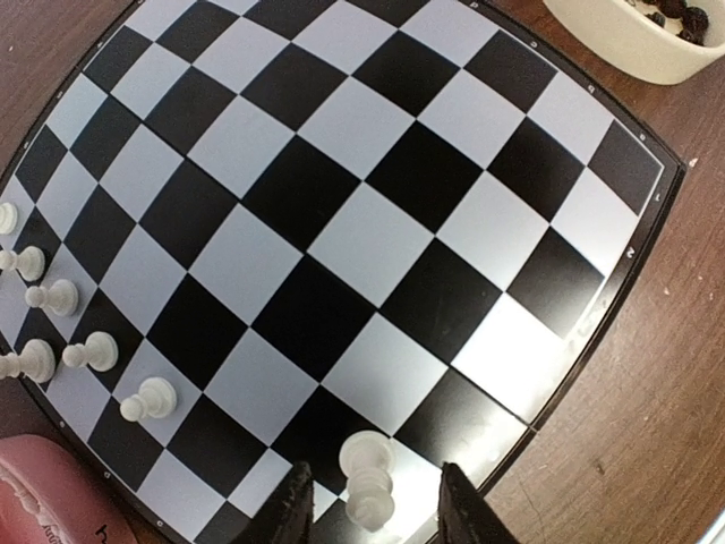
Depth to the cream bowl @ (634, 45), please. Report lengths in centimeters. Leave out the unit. 13
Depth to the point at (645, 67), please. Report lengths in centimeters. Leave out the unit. 14
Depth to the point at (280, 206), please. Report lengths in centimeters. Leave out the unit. 13
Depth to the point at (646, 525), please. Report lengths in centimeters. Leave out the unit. 14
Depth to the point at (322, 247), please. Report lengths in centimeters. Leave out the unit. 13
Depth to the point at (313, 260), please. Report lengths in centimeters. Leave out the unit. 13
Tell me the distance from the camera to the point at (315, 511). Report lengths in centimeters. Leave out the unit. 12
